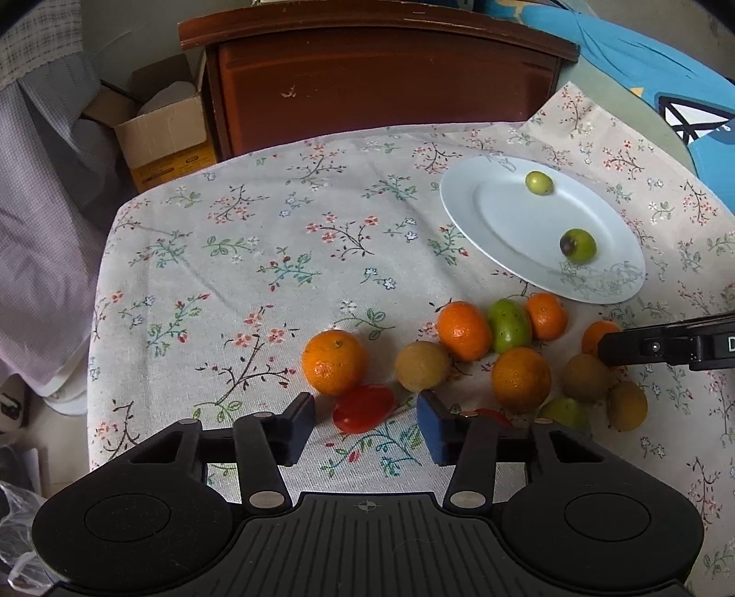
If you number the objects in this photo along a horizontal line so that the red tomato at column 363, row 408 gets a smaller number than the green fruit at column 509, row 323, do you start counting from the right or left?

left

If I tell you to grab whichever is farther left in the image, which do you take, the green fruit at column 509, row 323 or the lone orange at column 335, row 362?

the lone orange

